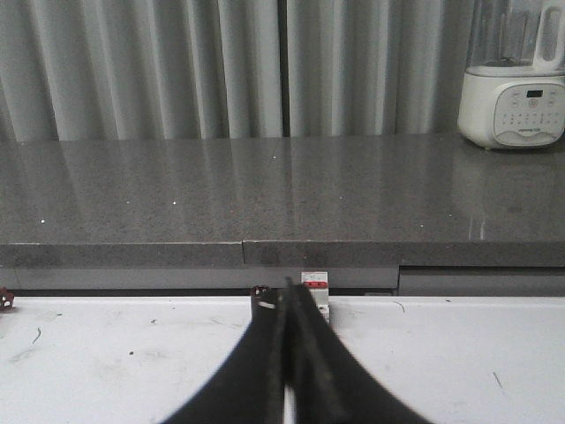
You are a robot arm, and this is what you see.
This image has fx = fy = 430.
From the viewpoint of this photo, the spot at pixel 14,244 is 65.0 cm away.
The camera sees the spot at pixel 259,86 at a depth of 118.4 cm.
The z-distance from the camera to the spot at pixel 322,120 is 122.4 cm.
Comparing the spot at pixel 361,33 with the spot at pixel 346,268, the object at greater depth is the spot at pixel 361,33.
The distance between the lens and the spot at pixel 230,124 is 121.8 cm.
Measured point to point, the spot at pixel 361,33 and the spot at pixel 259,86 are 29.6 cm apart.
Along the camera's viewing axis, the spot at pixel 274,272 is 65.0 cm out.
